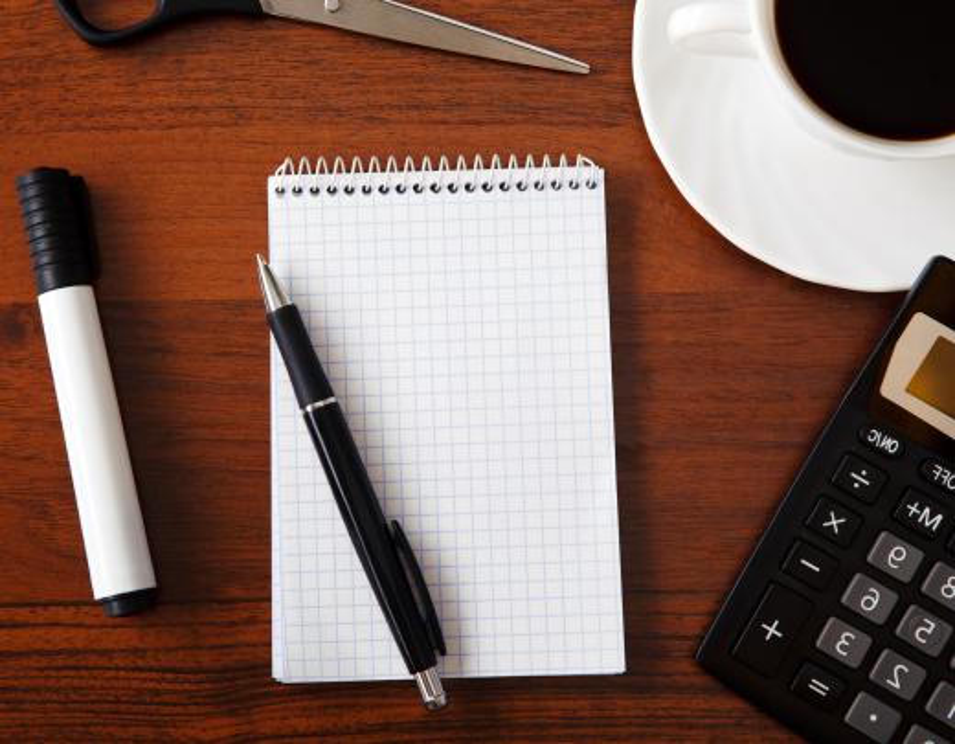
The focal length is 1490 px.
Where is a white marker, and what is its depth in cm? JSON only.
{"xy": [87, 390], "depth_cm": 43.0}
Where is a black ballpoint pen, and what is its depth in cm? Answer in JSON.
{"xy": [359, 498], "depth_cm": 42.5}
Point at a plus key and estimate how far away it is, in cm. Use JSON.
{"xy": [772, 629], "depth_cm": 42.0}
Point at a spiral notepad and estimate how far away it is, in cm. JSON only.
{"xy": [452, 412], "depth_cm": 43.9}
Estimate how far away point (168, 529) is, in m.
0.437
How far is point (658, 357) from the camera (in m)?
0.440
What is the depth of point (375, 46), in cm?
44.7
